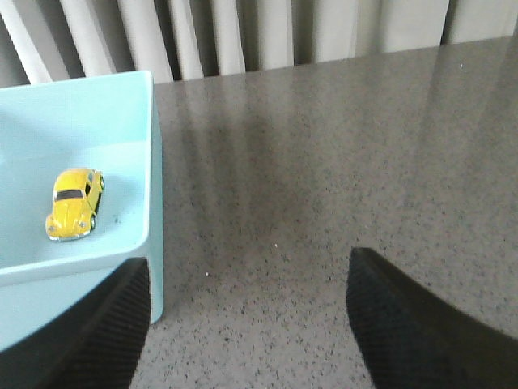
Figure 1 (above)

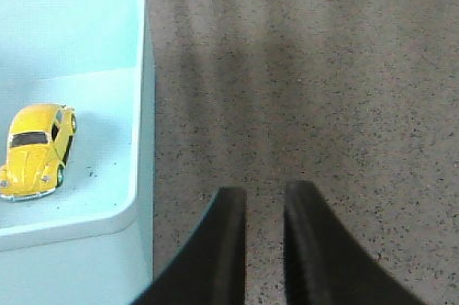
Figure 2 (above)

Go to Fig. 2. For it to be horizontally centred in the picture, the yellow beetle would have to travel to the right.
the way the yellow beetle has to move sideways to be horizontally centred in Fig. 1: right.
